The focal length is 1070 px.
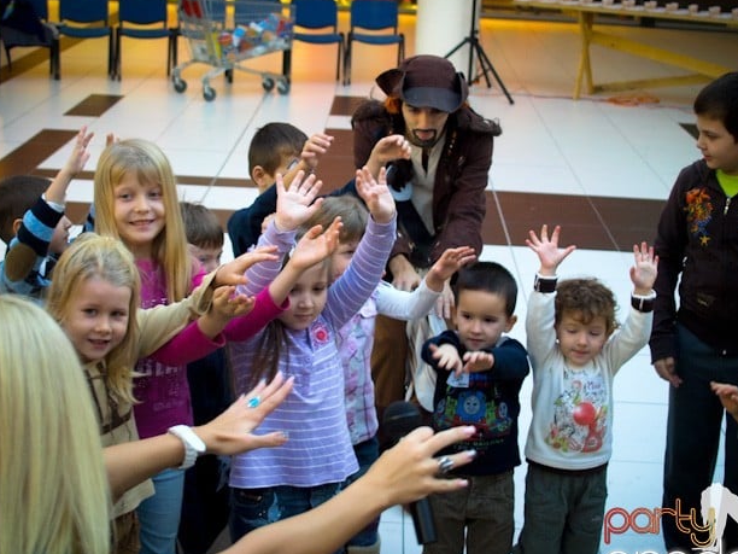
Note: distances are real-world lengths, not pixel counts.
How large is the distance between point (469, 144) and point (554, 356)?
791mm

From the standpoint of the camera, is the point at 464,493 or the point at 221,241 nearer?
the point at 464,493

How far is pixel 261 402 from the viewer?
6.08 feet

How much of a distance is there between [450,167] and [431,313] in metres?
0.46

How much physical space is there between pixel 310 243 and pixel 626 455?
210 centimetres

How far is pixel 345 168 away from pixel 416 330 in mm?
4292

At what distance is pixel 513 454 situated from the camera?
109 inches

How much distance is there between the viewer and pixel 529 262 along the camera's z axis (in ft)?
19.1

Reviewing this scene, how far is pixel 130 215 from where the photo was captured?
9.06 ft

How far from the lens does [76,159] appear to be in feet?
9.56

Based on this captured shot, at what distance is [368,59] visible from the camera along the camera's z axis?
11918 mm

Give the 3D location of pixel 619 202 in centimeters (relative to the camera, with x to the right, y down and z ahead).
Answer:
(166, -49, 709)

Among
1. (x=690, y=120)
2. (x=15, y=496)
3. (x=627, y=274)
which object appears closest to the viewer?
(x=15, y=496)

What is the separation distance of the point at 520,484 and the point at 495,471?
1.08 meters

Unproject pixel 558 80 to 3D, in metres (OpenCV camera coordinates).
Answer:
(1.98, -2.05, 11.17)

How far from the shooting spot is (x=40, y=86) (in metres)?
9.78

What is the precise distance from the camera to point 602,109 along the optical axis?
9886 millimetres

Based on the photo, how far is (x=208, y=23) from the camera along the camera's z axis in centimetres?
966

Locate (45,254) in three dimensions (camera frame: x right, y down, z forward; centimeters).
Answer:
(-82, -6, 272)

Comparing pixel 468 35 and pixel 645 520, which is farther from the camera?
pixel 468 35

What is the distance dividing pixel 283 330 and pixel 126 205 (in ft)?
1.80

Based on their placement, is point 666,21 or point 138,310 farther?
point 666,21

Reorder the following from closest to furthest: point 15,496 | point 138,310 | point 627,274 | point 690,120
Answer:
point 15,496 → point 138,310 → point 627,274 → point 690,120
